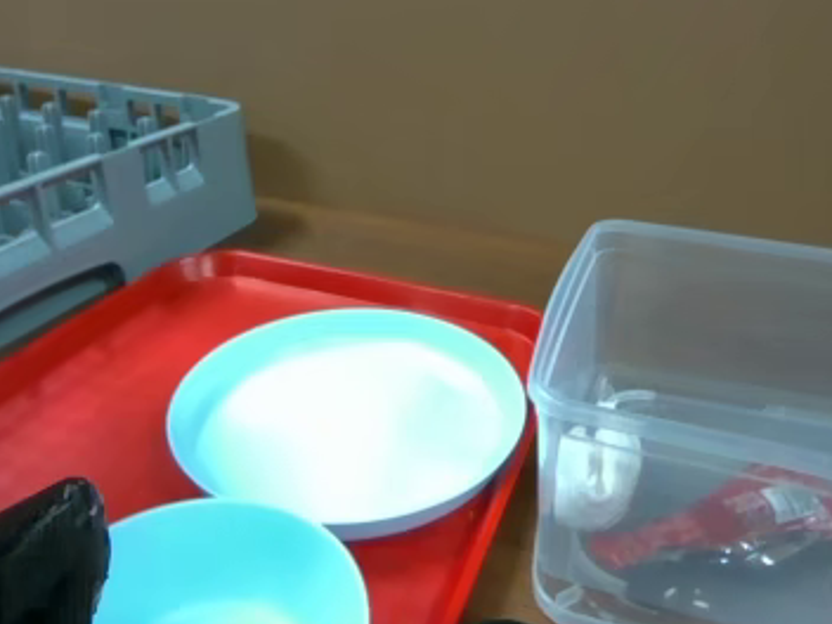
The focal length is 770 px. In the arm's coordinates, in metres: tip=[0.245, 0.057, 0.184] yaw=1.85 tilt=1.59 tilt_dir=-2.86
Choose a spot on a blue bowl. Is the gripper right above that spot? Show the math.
Blue bowl: at (232, 589)
Going straight down, the gripper lands: below the image
Offset right in the image ≈ -0.086 m
Offset up in the image ≈ 0.141 m
Image right, in the arm's axes = (cos(yaw), sin(yaw)) = (cos(1.85), sin(1.85)) = (-0.276, 0.961)
Image up, in the arm's axes = (-sin(yaw), cos(yaw)) = (-0.961, -0.276)
Move = offset right × image right + offset up × image up = -0.086 × (-0.276, 0.961) + 0.141 × (-0.961, -0.276) = (-0.112, -0.122) m
New position = tip + move = (0.245, 0.057) + (-0.112, -0.122) = (0.133, -0.065) m
Distance to move = √((-0.112)² + (-0.122)²) = 0.166 m
Lined up (within 0.02 m)? 0.166 ≥ 0.02, so no
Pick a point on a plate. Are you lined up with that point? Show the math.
Plate: at (348, 414)
Going straight down, the gripper lands: below the image
Offset right in the image ≈ -0.062 m
Offset up in the image ≈ 0.270 m
Image right, in the arm's axes = (cos(yaw), sin(yaw)) = (cos(1.85), sin(1.85)) = (-0.276, 0.961)
Image up, in the arm's axes = (-sin(yaw), cos(yaw)) = (-0.961, -0.276)
Move = offset right × image right + offset up × image up = -0.062 × (-0.276, 0.961) + 0.270 × (-0.961, -0.276) = (-0.242, -0.134) m
New position = tip + move = (0.245, 0.057) + (-0.242, -0.134) = (0.003, -0.077) m
Distance to move = √((-0.242)² + (-0.134)²) = 0.277 m
Lined up (within 0.02 m)? 0.277 ≥ 0.02, so no
